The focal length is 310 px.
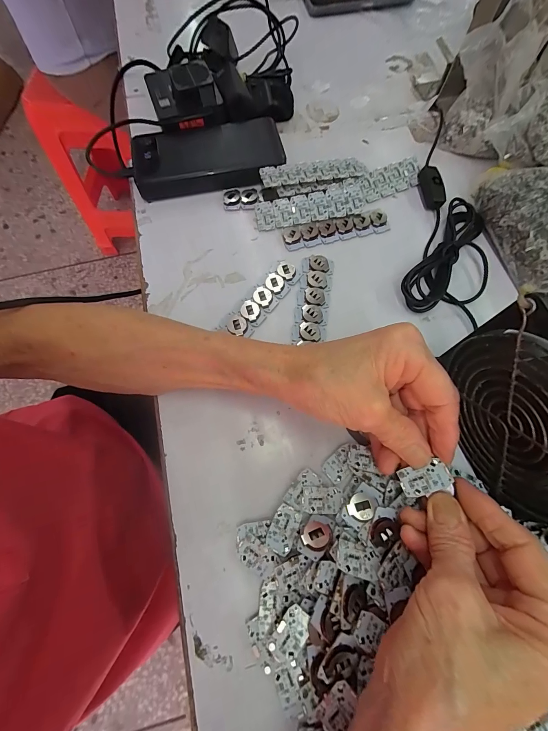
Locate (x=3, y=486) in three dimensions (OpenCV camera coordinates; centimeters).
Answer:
(-18.5, 8.3, 21.2)

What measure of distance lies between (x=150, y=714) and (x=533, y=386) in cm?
116.9

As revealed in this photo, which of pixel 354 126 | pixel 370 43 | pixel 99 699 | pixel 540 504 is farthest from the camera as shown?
pixel 370 43

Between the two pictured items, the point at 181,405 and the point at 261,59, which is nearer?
the point at 181,405

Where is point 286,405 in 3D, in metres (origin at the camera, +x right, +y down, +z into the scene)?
(0.010, 0.032, 0.250)

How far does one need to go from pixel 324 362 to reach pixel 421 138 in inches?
13.86

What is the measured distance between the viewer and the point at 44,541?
22.0 centimetres

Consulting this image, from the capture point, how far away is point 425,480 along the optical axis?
19.1cm

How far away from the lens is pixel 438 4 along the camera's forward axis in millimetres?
450

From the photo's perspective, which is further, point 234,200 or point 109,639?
point 234,200

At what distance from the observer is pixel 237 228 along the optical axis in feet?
1.05

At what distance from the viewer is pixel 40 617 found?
0.647ft

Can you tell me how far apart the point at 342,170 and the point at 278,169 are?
66mm

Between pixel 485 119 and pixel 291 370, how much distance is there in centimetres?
35.1

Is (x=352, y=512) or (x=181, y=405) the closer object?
(x=352, y=512)

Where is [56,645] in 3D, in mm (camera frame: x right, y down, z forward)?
(-140, 179, 199)

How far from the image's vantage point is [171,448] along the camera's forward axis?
9.47 inches

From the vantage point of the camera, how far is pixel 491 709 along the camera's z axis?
120mm

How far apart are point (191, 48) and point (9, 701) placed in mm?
596

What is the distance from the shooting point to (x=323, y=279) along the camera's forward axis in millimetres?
285

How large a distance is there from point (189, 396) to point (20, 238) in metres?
1.69

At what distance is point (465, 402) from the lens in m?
0.22

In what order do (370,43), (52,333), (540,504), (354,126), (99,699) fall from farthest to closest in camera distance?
(370,43) > (354,126) > (99,699) > (52,333) > (540,504)
